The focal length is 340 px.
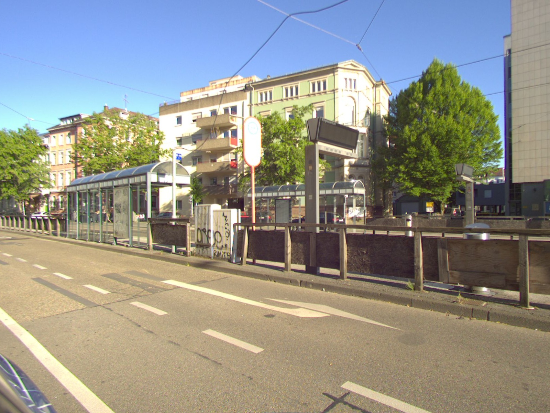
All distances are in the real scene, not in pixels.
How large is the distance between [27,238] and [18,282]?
15121 millimetres

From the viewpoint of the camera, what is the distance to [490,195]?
62639 millimetres

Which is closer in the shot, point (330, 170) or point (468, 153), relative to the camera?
point (468, 153)

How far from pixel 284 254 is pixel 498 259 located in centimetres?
402

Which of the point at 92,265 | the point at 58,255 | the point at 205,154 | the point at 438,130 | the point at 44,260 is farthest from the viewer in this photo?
the point at 205,154

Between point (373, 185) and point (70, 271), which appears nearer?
point (70, 271)

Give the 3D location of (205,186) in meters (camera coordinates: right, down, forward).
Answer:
(-8.86, -2.49, 44.15)

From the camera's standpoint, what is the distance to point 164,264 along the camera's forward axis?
9450 mm

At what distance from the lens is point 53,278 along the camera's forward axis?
782 cm

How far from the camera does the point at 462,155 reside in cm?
3110

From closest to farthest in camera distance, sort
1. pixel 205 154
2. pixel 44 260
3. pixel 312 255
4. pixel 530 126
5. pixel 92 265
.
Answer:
pixel 312 255
pixel 92 265
pixel 44 260
pixel 530 126
pixel 205 154

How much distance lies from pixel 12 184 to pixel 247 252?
218 feet

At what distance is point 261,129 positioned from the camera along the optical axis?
8625 millimetres

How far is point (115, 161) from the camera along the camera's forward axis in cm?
4078

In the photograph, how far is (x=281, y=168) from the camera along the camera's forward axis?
3010 centimetres

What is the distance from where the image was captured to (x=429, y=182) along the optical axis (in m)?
30.7

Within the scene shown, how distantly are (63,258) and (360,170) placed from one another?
2838cm

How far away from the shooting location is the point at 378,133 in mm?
39735

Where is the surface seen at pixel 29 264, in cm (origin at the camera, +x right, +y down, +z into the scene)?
(-703, 160, 1012)

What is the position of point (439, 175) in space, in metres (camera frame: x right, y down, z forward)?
(14.81, -2.72, 30.31)

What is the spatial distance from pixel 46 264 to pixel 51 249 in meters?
4.59

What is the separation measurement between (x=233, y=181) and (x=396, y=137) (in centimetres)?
1963

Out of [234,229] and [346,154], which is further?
[234,229]
